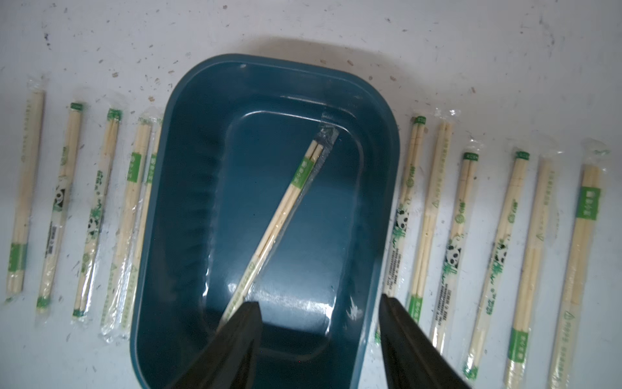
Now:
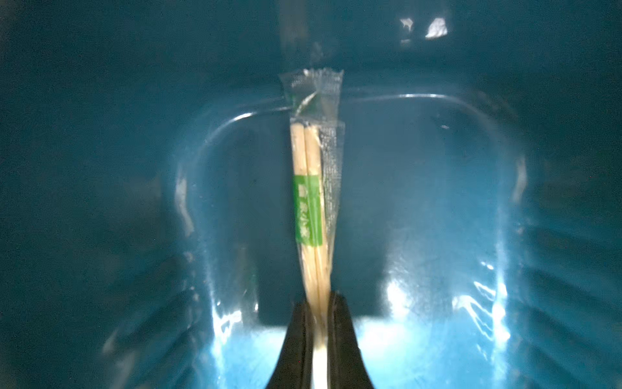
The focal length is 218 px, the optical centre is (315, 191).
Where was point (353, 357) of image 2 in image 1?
on the gripper
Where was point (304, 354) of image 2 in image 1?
on the gripper
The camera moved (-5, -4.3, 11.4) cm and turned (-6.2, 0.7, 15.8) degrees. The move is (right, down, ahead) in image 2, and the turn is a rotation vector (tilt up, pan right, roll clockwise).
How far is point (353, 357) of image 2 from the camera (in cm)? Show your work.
Same point in image 1: it moves with the camera, so can't triangulate
Estimated depth ≈ 6.6 cm
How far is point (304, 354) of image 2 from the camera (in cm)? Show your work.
Same point in image 1: it moves with the camera, so can't triangulate
Estimated depth ≈ 7.4 cm
